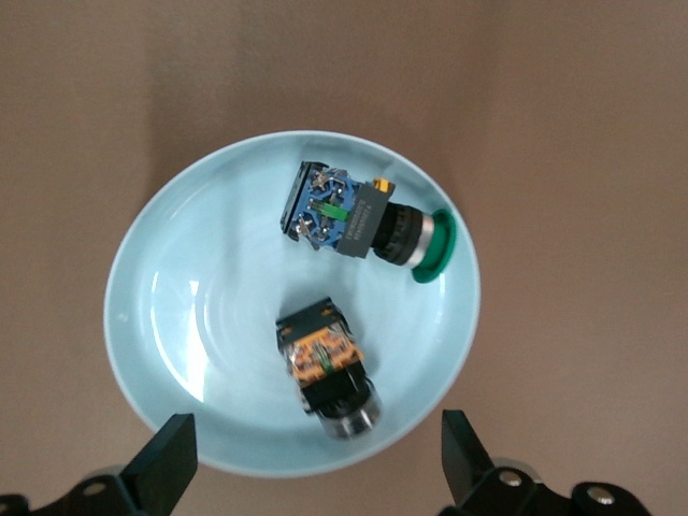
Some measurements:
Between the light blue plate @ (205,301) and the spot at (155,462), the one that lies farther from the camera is the light blue plate @ (205,301).
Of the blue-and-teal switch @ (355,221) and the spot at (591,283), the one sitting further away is the spot at (591,283).
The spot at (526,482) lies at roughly 10 cm from the camera.
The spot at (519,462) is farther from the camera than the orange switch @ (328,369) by 10 cm.
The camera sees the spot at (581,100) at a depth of 23 cm.
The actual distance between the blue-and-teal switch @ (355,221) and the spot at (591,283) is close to 18 cm.
